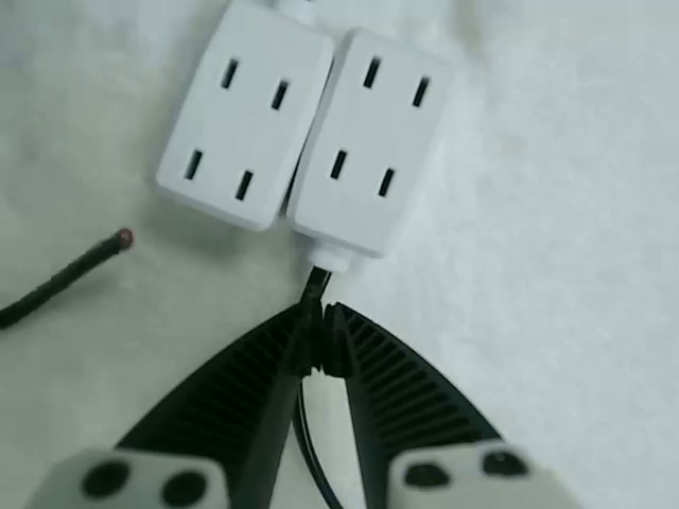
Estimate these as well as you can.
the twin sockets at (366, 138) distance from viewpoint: 111 millimeters.
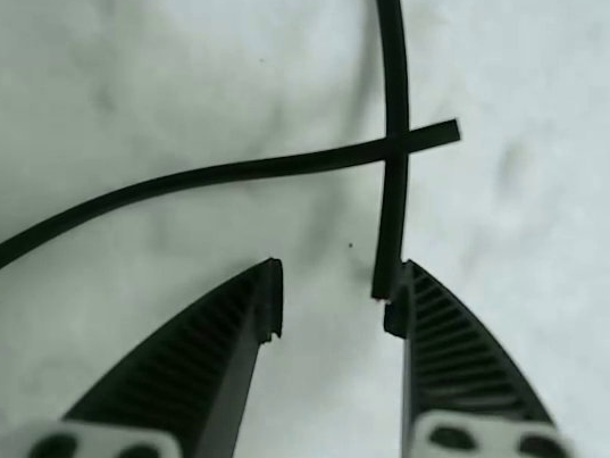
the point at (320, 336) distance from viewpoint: 143 millimeters.
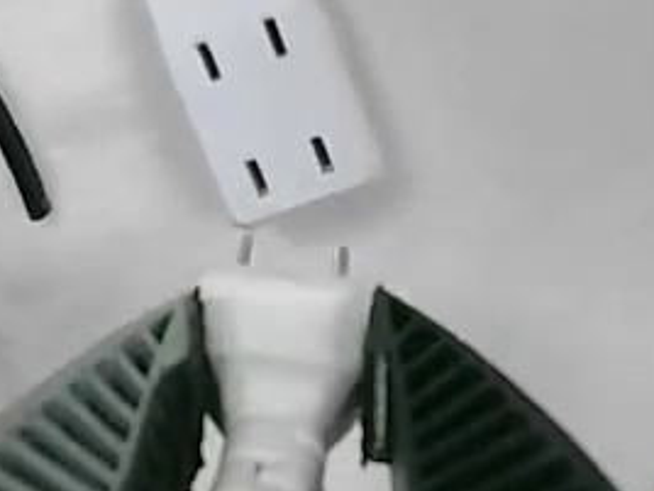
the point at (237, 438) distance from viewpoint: 122 millimeters.
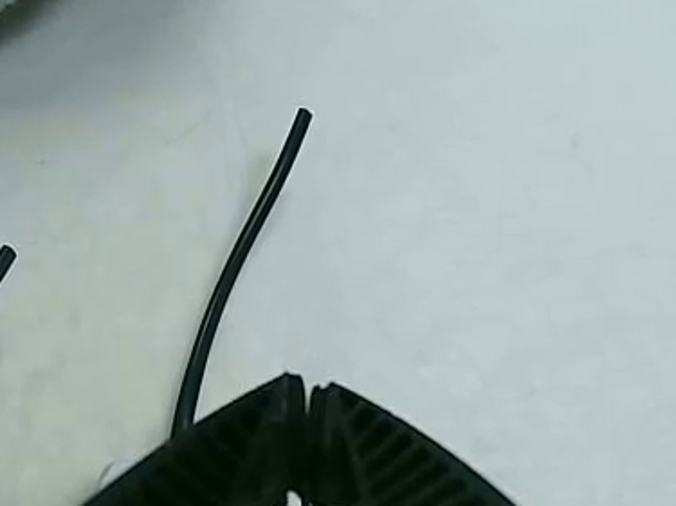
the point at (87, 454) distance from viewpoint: 207 millimeters.
